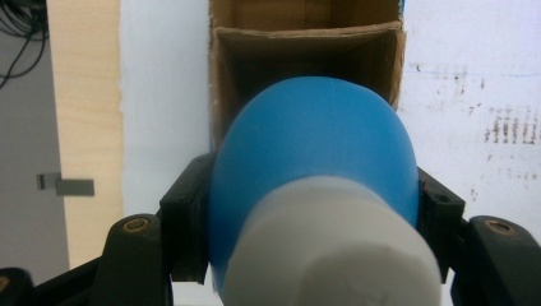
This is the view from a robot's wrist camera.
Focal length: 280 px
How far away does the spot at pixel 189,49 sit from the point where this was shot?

about 12.2 in

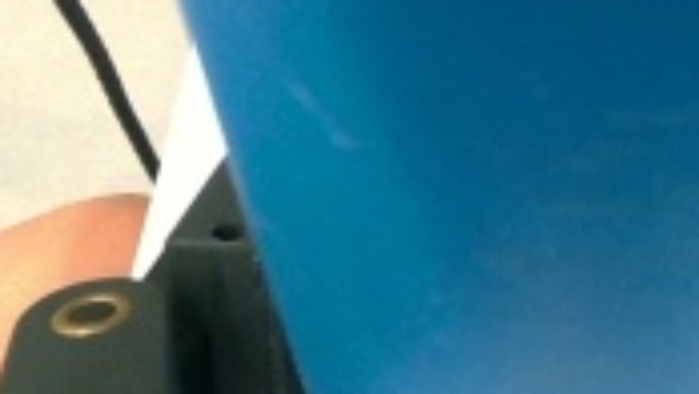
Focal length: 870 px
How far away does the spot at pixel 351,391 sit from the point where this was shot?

about 2.6 in

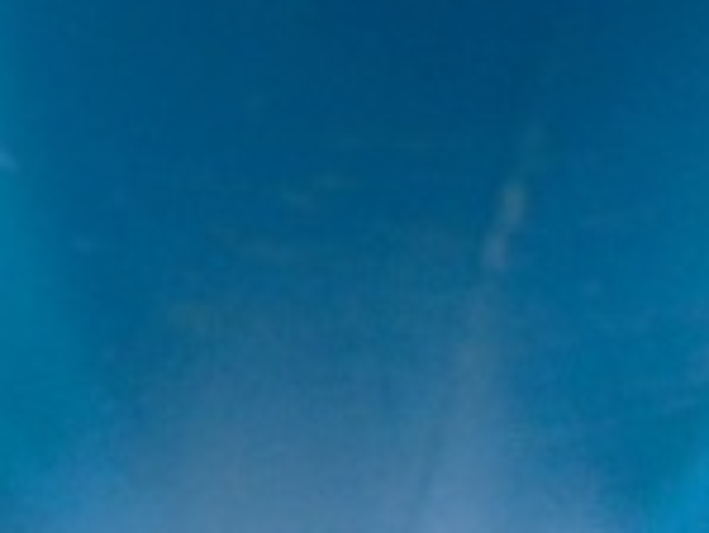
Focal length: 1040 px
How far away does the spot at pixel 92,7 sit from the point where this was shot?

about 1.7 in

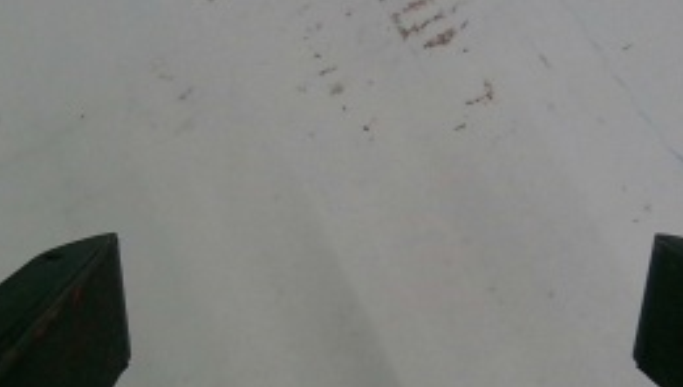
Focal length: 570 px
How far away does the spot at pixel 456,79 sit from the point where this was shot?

about 10.2 in

